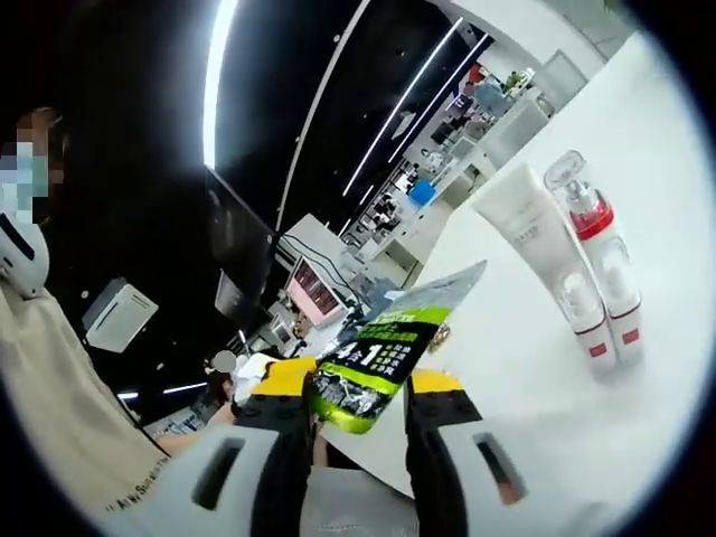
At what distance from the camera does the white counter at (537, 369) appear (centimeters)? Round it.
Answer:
18cm
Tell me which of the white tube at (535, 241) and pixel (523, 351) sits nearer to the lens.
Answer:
the white tube at (535, 241)
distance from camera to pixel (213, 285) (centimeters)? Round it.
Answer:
346cm
